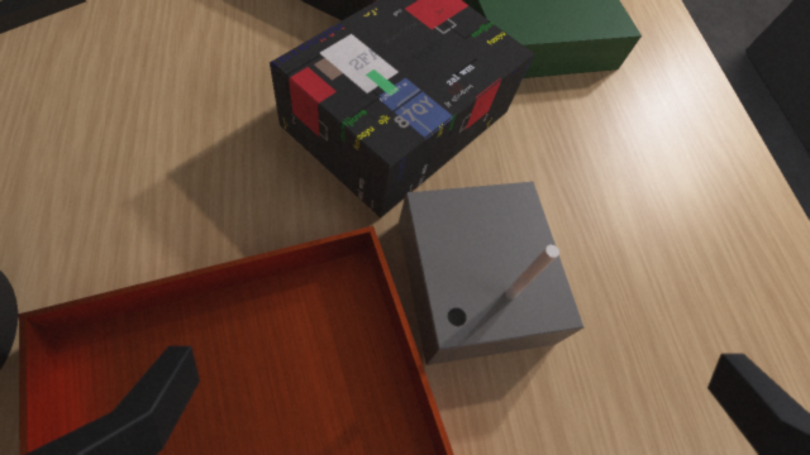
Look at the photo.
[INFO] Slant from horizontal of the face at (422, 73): 0°
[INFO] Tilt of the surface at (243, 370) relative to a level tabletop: 0°
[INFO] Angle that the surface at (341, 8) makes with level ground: 90°
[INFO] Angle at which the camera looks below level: 62°
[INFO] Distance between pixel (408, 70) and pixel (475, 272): 4 inches
